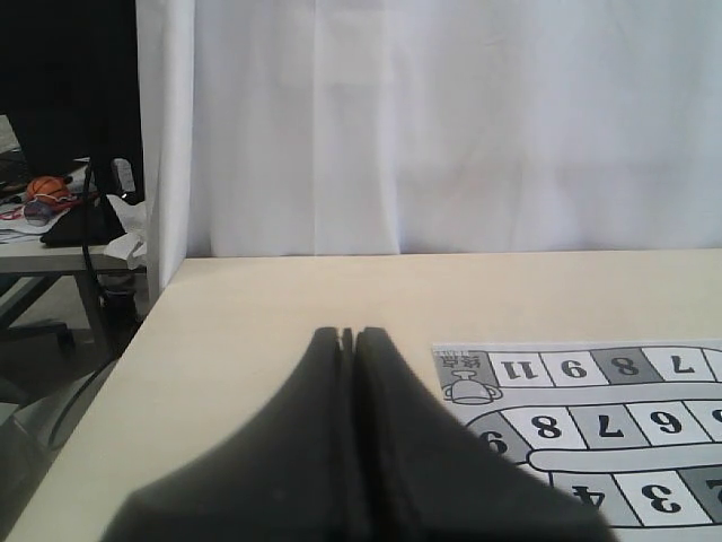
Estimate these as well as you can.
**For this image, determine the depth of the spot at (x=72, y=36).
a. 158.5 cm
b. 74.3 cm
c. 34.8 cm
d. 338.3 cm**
b

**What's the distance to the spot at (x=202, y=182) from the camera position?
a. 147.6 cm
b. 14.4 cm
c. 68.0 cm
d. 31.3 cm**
c

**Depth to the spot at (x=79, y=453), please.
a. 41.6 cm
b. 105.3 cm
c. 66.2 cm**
a

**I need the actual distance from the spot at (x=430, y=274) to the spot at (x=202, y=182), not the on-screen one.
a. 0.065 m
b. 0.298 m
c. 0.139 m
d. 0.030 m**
b

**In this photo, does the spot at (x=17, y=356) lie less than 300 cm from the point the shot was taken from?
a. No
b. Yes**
b

